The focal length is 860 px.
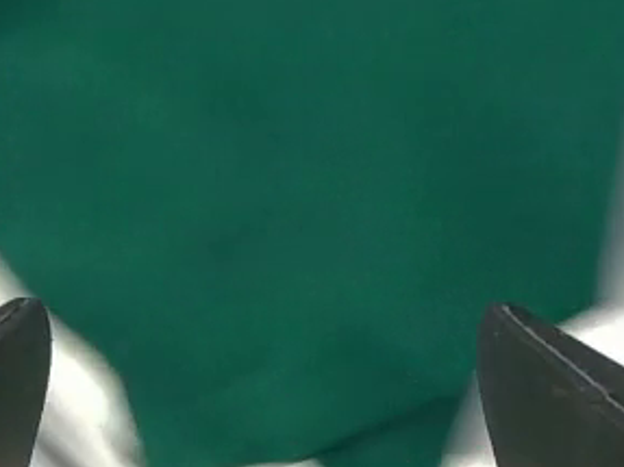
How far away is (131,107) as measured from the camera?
289 millimetres

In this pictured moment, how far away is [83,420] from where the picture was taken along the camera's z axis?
0.402m

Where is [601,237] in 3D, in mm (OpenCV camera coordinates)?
(87, 2, 259)

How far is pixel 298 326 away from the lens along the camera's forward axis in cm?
27.7

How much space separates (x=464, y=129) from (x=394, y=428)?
3.77 inches

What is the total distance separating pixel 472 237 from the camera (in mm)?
263

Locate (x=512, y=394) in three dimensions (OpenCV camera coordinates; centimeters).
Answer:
(2.9, 2.4, 12.7)

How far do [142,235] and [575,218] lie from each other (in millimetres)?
141

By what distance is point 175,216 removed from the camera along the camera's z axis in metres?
0.285

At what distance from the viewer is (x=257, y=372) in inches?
11.18

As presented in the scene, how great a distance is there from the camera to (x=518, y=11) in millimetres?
266

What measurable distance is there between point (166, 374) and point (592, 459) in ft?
0.714

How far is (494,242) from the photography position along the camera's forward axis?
0.859 ft

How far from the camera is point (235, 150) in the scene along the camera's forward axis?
28.0 centimetres

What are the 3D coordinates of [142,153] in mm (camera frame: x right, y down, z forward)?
(-58, -27, 288)

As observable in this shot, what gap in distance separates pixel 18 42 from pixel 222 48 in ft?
0.284

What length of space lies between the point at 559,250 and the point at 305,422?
9.7 centimetres

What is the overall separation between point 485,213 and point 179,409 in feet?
0.411
